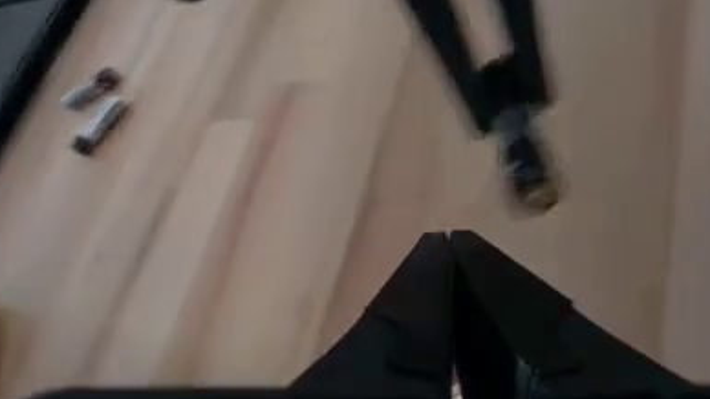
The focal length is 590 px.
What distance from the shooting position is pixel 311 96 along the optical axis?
0.343m

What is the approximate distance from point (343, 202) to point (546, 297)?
222mm

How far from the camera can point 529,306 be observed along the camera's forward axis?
0.074m

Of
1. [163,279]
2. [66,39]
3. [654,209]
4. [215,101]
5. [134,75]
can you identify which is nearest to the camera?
[654,209]

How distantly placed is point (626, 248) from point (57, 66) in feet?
1.666

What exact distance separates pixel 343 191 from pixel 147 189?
152 millimetres

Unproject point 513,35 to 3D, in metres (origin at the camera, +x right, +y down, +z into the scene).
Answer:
(0.035, -0.036, 0.126)

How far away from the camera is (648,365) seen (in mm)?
60

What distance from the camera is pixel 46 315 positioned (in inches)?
15.03

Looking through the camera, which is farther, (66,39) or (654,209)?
(66,39)

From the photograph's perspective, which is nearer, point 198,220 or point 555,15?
point 555,15

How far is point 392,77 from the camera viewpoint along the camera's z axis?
317 millimetres

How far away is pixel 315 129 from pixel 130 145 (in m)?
0.161

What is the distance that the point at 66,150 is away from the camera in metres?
0.463

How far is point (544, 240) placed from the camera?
0.234 meters

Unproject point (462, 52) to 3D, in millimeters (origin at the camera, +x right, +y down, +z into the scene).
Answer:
(24, -33, 130)

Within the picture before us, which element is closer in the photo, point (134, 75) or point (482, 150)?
point (482, 150)

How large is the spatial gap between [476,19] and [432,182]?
9.5 cm

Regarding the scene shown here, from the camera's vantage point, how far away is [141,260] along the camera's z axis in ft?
1.174

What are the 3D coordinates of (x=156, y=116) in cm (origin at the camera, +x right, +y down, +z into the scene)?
(-13.9, -5.9, 41.9)

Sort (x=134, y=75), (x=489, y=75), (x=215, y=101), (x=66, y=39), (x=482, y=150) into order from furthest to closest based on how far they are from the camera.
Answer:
(x=66, y=39) → (x=134, y=75) → (x=215, y=101) → (x=482, y=150) → (x=489, y=75)

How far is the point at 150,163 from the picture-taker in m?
0.397

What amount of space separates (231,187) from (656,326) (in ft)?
0.758
